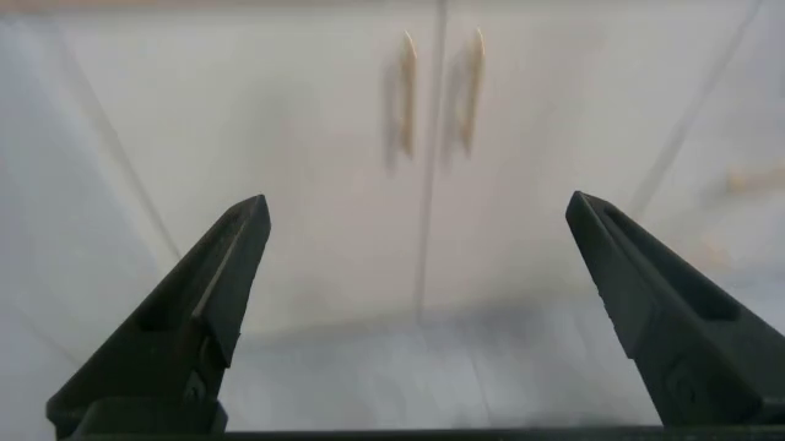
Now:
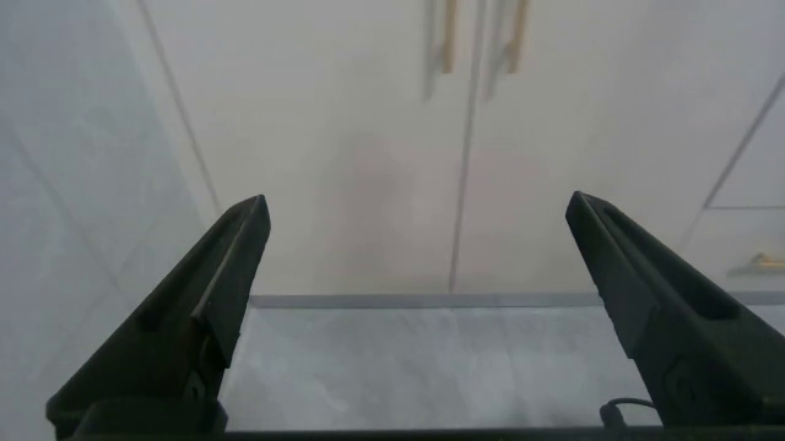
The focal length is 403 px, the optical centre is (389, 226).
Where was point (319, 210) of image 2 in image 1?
[289, 268]
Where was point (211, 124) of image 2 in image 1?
[176, 210]
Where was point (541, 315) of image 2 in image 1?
[494, 322]
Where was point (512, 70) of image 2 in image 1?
[465, 144]
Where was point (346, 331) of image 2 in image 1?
[319, 361]
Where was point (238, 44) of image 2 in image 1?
[201, 141]
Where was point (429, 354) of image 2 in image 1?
[400, 373]
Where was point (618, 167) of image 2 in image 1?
[557, 208]
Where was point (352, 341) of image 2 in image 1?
[326, 370]
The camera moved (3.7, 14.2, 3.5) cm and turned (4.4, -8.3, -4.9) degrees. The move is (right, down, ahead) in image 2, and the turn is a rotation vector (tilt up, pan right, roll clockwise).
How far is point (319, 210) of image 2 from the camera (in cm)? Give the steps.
In image 1: (289, 268)
Lens distortion: small
Without the rotation = (289, 268) rotated by (-4.4, 8.3, 4.9) degrees = (344, 292)
Shift in y = 292 - 210 = 82 px
Pixels from centre = 292 - 226 = 66 px
Depth = (focal length * move down - pixels from centre * move ahead) / shift = (403 * 14.2 - 66 * 3.5) / 82 = (5722.6 - 231) / 82 = 5491.6 / 82 = 67.0 cm
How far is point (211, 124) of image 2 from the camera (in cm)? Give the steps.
In image 1: (176, 210)
Lens distortion: small
Without the rotation = (176, 210) rotated by (-4.4, 8.3, 4.9) degrees = (247, 226)
Shift in y = 226 - 124 = 102 px
Pixels from centre = 226 - 226 = 0 px
Depth = (focal length * move down - pixels from centre * move ahead) / shift = (403 * 14.2 - 0 * 3.5) / 102 = (5722.6 - 0) / 102 = 5722.6 / 102 = 56.1 cm
